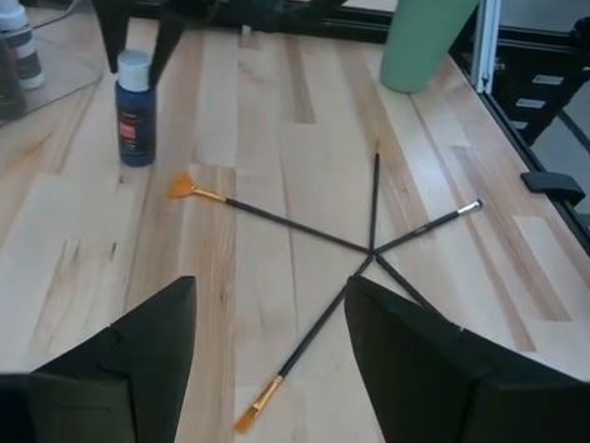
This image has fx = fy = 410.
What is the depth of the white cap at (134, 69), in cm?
30.0
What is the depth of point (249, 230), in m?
0.34
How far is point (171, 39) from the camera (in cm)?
28.3
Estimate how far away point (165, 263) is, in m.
0.31
